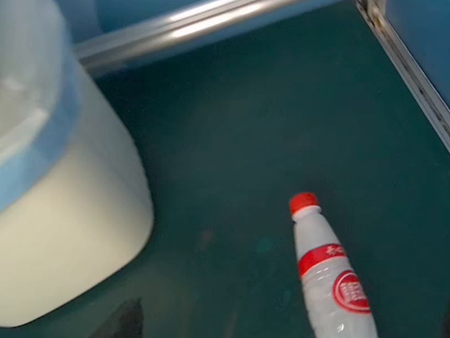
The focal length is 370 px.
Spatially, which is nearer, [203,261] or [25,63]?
[25,63]

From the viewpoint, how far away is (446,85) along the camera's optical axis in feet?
1.49

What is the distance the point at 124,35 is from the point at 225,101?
0.525 feet

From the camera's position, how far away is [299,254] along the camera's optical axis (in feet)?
1.23

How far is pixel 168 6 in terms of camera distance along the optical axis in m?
0.54

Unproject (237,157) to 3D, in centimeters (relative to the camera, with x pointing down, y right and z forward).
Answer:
(-1.7, 1.9, 48.9)

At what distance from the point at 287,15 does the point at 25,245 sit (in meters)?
0.44

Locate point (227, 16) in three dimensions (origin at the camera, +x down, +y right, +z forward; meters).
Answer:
(-0.201, 0.004, 0.508)

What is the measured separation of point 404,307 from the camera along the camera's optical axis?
14.22 inches

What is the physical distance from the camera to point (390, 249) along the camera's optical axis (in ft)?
1.26

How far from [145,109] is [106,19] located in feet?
0.43

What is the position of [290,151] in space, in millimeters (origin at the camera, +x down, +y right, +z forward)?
(-23, 86, 468)

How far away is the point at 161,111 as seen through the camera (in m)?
0.56

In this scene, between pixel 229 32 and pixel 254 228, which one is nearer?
pixel 254 228

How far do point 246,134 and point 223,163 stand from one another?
0.05 m

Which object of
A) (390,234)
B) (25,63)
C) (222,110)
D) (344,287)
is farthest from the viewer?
(222,110)

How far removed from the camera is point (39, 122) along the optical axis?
0.25 metres

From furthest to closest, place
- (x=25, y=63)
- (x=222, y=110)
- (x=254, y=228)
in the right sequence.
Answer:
(x=222, y=110) → (x=254, y=228) → (x=25, y=63)

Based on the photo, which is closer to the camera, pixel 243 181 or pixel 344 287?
pixel 344 287

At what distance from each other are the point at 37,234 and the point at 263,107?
0.29 meters

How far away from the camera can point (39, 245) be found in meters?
0.36

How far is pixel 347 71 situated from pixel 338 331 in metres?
0.31

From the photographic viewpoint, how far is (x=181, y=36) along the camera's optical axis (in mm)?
516
